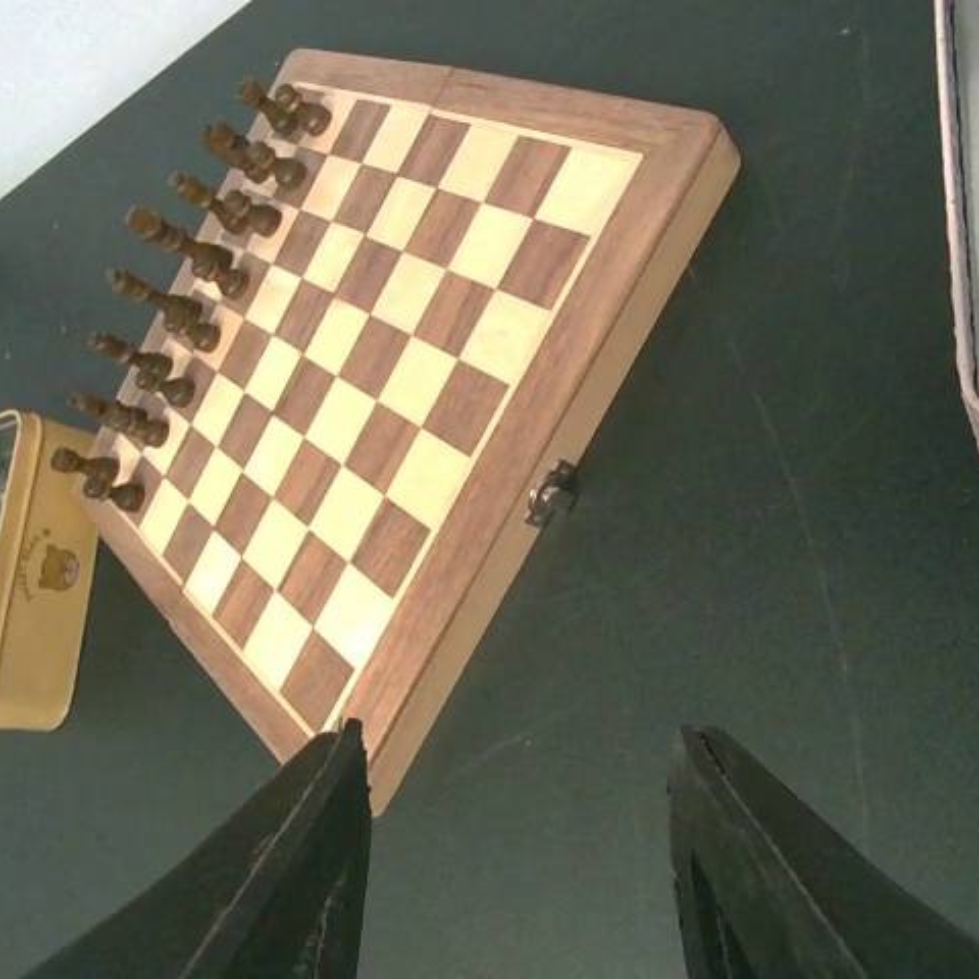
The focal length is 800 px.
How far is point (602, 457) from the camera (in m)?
0.293
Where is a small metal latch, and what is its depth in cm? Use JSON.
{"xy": [555, 490], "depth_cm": 28.7}
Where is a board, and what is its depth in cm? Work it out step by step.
Location: (466, 276)
Opposite edges: (206, 667), (529, 82)
Size in pixels = √((529 − 206)² + (667 − 82)²) = 668 px
Actual size ≈ 28.6 cm
Distance from the camera = focal length × actual size / size in pixels = 800 × 28.6 / 668 = 34.3 cm
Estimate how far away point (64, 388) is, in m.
0.558
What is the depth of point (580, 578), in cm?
28.6
